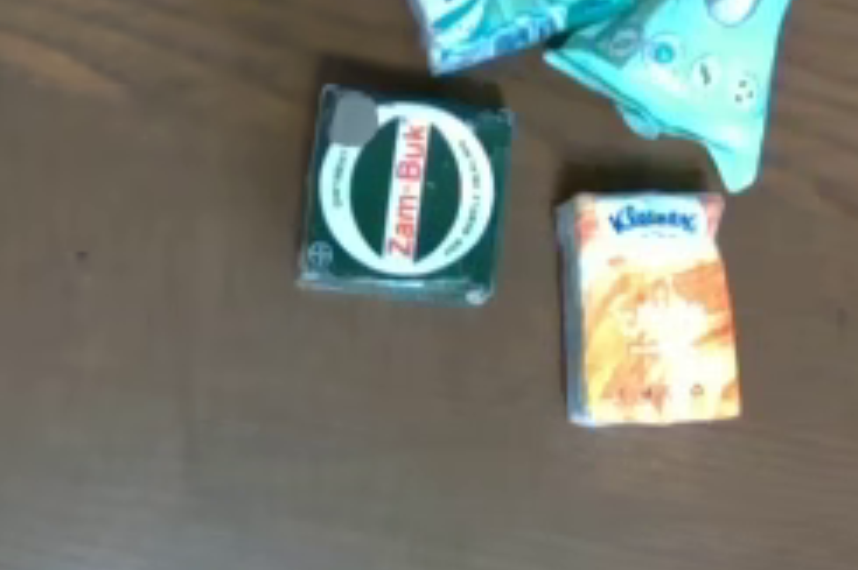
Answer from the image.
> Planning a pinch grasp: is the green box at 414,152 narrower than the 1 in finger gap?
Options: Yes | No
No
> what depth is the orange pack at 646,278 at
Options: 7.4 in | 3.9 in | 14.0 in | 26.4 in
14.0 in
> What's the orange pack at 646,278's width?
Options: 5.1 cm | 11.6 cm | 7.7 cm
5.1 cm
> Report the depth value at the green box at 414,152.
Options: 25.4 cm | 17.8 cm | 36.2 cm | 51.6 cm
36.2 cm
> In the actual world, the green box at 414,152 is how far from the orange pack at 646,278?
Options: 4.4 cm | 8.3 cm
8.3 cm
